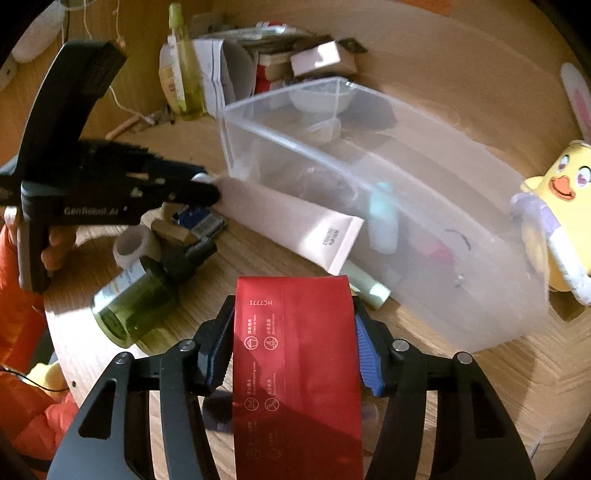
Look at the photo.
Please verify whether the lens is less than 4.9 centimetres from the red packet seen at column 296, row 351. nope
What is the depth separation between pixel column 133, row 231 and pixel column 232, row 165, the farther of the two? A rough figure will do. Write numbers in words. four centimetres
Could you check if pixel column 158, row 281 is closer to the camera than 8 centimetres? nope
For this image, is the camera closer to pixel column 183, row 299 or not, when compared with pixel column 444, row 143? yep
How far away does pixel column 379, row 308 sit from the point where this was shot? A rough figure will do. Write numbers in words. fourteen centimetres
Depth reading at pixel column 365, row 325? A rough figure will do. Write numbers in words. nine centimetres
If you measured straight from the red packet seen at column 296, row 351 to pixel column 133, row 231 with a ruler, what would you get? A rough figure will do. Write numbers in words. fifteen centimetres
